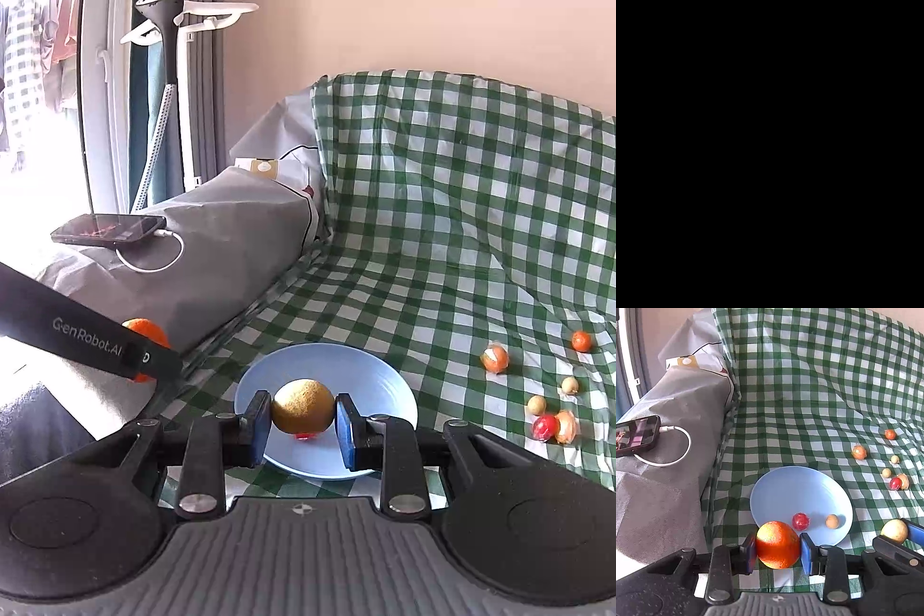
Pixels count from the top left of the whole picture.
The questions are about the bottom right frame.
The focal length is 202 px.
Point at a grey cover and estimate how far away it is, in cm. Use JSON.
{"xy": [658, 481], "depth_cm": 22.3}
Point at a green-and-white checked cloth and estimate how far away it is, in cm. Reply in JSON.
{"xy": [812, 389], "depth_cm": 61.0}
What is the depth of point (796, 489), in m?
0.415
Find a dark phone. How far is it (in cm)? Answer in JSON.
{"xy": [618, 440], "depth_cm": 21.4}
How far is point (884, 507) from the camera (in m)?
0.419
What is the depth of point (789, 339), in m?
0.525
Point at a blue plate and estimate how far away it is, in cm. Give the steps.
Location: (785, 489)
Endpoints: (753, 487), (852, 518)
Size in the image = √((852 − 753)² + (518 − 487)²) = 104 px
Physical size ≈ 20.0 cm
Distance = focal length × physical size / size in the image = 202 × 20.0 / 104 = 38.8 cm
